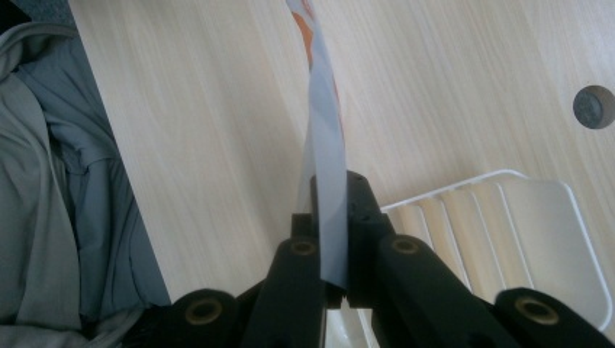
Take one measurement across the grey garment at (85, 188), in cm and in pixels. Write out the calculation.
True size ≈ 34.9 cm
Endpoints: (42, 58), (126, 308)
Size in pixels = √((126 − 42)² + (308 − 58)²) = 264 px
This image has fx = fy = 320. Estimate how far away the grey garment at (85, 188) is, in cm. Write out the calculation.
Distance = focal length × true size / size in pixels = 320 × 34.9 / 264 = 42.3 cm
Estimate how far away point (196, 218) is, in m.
0.342
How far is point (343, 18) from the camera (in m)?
0.353
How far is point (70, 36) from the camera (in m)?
0.458
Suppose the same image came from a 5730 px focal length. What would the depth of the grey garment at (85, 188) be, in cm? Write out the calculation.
Distance = focal length × true size / size in pixels = 5730 × 34.9 / 264 = 757.5 cm
